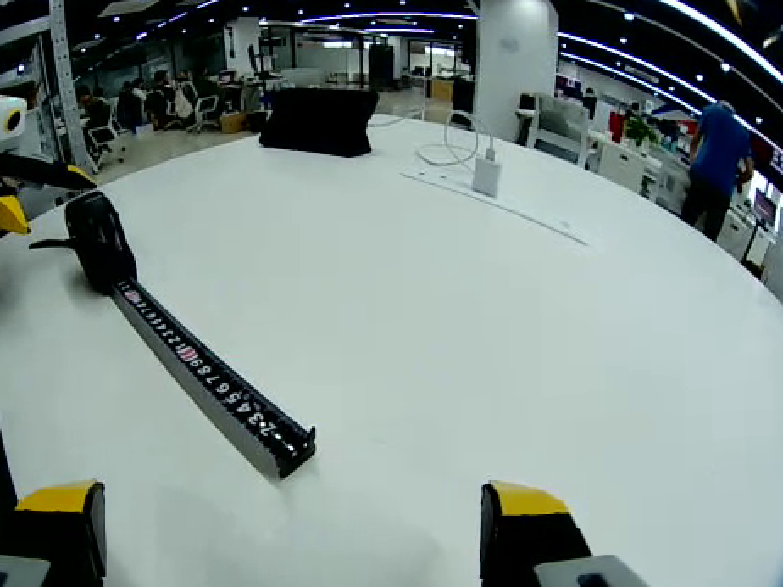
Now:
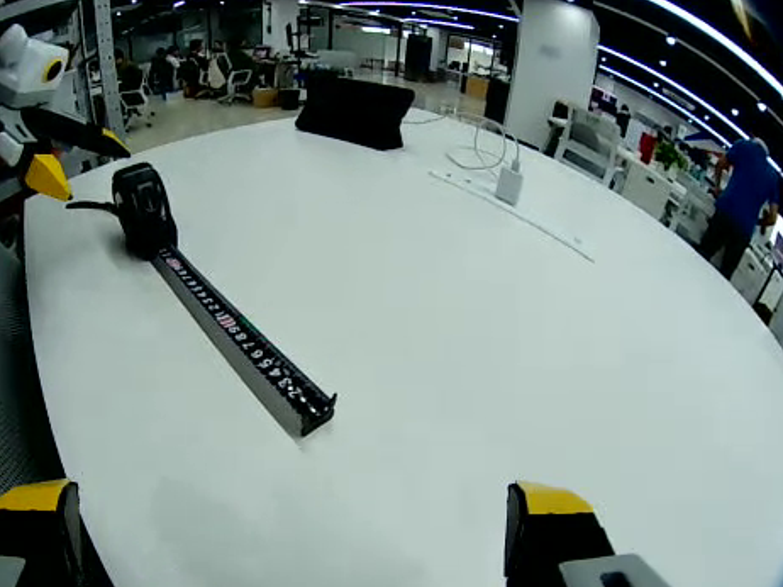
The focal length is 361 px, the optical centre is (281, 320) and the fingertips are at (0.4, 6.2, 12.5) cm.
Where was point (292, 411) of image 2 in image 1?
[265, 451]
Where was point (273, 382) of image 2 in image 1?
[242, 419]
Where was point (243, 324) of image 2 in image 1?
[206, 356]
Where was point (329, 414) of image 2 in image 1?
[309, 451]
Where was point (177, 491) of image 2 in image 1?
[150, 539]
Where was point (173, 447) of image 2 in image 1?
[138, 496]
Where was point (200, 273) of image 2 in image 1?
[160, 304]
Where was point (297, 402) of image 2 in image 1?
[271, 441]
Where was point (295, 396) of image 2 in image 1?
[268, 433]
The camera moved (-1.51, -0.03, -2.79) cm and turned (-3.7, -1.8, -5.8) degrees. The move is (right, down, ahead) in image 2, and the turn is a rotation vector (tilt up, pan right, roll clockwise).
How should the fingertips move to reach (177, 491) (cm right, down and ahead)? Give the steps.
Match in image 1: (150, 539)
Lens distortion: too large to triangulate
Depth by eye ≈ 17.7 cm
Right of the camera ≈ -5.7 cm
Down from the camera ≈ 9.4 cm
From the fingertips = (right, down, depth) - fingertips = (-5.7, 9.4, 17.7) - (0.4, 6.2, 12.5) = (-6.1, 3.2, 5.2) cm
Between the fingers? no
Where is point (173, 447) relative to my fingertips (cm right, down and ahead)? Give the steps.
Match in image 1: (138, 496)
Lens distortion: too large to triangulate
Depth by eye ≈ 19.6 cm
Right of the camera ≈ -6.3 cm
Down from the camera ≈ 7.4 cm
From the fingertips = (right, down, depth) - fingertips = (-6.3, 7.4, 19.6) - (0.4, 6.2, 12.5) = (-6.7, 1.2, 7.1) cm
Between the fingers? no
